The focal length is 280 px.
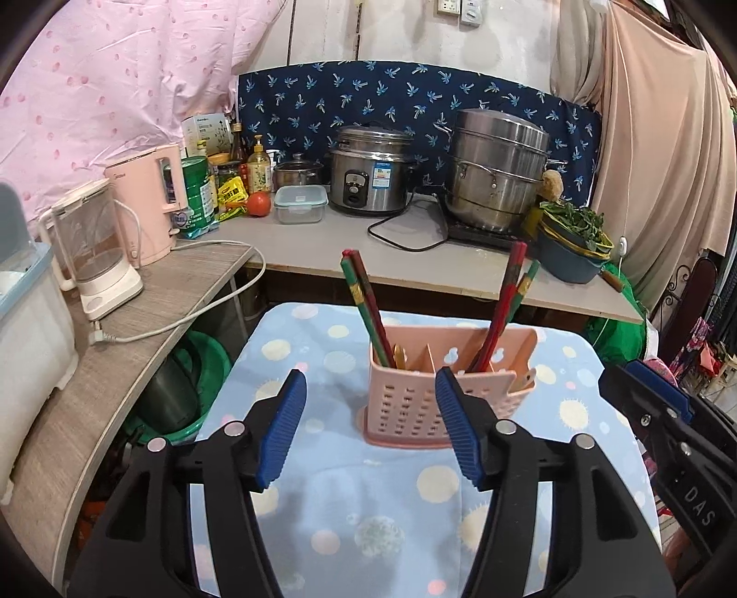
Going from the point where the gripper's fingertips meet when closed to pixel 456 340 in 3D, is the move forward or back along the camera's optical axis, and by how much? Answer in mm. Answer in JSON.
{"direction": "forward", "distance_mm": 160}

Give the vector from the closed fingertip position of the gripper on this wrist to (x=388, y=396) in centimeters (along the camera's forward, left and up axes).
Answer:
(13.0, -1.8, -5.9)

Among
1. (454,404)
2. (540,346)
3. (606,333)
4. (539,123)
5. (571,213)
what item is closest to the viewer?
(454,404)

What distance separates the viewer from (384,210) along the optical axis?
809mm

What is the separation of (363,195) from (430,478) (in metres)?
0.701

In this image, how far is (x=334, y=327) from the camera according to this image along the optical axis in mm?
488

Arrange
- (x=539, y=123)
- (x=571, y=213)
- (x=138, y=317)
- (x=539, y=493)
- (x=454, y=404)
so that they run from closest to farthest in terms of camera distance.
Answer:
(x=454, y=404)
(x=539, y=493)
(x=138, y=317)
(x=571, y=213)
(x=539, y=123)

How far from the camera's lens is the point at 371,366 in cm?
23.9

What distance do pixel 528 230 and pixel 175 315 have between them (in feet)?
3.034

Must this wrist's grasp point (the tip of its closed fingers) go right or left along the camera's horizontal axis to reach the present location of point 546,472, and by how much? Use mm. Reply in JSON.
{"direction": "right", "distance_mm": 51}

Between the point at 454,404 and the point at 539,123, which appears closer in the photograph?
the point at 454,404

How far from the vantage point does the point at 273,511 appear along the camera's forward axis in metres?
0.230

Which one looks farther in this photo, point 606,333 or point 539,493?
point 606,333

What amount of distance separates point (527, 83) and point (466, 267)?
0.924 metres

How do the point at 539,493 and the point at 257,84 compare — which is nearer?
the point at 539,493

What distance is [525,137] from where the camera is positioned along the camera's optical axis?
1.740ft

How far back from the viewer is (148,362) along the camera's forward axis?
11.47 inches

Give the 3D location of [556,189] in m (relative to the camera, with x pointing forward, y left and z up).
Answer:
(0.697, -0.584, 0.340)

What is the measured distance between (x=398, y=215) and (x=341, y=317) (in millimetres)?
475

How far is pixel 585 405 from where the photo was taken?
0.348m

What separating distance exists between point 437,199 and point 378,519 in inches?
40.09

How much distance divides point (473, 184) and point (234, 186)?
2.354 feet

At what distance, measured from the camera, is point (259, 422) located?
3.09 inches

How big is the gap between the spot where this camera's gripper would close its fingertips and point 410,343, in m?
0.168

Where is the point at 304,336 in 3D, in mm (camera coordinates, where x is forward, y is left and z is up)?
(464, 109, -64)

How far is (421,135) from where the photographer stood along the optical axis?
35.46 inches

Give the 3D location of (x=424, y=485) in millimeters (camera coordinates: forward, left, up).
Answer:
(270, -64, -215)
